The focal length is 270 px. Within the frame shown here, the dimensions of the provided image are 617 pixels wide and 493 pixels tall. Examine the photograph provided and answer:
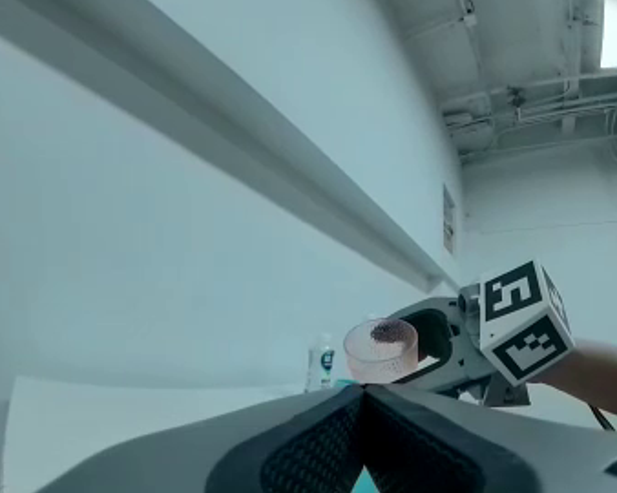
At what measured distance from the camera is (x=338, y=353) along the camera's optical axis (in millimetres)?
1095

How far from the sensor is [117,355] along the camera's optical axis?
0.532 m

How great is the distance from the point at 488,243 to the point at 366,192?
6.731ft

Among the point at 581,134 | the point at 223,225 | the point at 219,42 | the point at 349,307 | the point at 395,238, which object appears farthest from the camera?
the point at 581,134

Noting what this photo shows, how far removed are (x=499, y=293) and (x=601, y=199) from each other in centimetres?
305.0

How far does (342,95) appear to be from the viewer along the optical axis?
3.233 ft

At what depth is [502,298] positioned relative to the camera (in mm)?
190

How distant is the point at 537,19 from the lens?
4.079 ft

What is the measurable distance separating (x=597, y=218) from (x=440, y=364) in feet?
9.789

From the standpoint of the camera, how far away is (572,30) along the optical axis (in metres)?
1.150

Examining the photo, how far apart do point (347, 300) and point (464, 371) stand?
98.8 cm

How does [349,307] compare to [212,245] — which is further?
[349,307]

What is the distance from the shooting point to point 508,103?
1736 millimetres

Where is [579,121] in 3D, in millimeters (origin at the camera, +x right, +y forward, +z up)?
(2819, 1930, 1393)

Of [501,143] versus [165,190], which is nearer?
[165,190]

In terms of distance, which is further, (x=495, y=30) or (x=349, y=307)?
(x=495, y=30)

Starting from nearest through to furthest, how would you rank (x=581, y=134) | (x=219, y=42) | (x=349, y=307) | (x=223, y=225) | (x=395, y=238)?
1. (x=219, y=42)
2. (x=223, y=225)
3. (x=349, y=307)
4. (x=395, y=238)
5. (x=581, y=134)

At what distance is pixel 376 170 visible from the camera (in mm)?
1149

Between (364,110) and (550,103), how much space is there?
2.226 meters

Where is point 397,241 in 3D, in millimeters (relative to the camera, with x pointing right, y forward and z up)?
(487, 1465, 26)

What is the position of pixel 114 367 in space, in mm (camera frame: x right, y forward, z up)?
(-425, 520, -253)

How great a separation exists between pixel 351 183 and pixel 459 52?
1772mm

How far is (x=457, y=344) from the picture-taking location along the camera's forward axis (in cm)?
22.4
